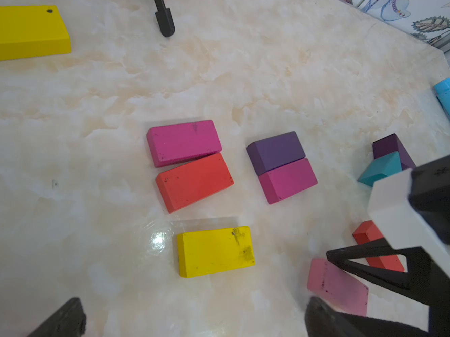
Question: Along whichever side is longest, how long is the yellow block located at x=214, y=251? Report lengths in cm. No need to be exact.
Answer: 6 centimetres

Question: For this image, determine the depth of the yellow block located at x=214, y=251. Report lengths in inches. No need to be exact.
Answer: 7 inches

